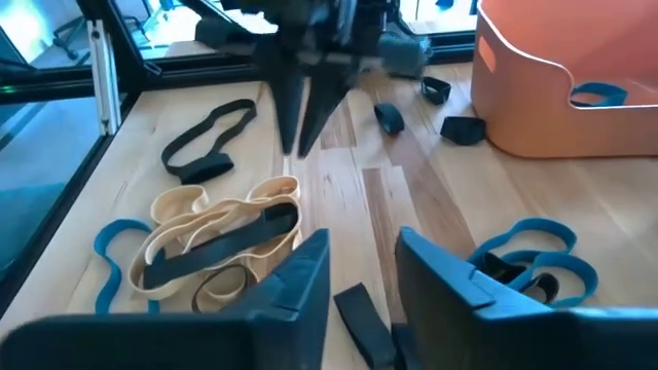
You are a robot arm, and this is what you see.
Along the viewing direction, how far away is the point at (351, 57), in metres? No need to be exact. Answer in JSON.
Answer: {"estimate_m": 0.24}
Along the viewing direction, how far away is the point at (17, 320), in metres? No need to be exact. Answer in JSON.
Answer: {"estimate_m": 0.27}
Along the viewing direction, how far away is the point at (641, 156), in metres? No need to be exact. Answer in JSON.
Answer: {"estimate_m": 0.36}
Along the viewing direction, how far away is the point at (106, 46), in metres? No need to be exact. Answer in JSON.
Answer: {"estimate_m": 0.45}
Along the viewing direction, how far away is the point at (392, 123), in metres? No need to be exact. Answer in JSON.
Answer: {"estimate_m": 0.40}
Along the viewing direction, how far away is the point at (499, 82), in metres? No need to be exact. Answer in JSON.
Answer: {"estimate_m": 0.33}
